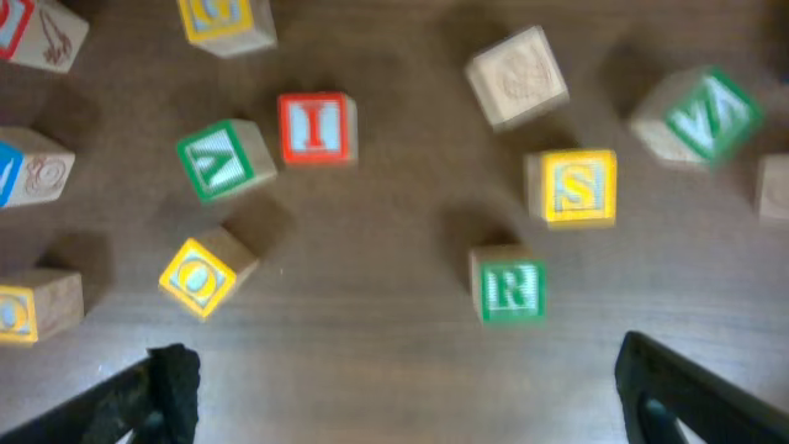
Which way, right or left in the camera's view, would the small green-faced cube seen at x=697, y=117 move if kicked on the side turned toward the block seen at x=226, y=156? Right.
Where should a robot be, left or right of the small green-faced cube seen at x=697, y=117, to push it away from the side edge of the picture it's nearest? Right.
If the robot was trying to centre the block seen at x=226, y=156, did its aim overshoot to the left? No.
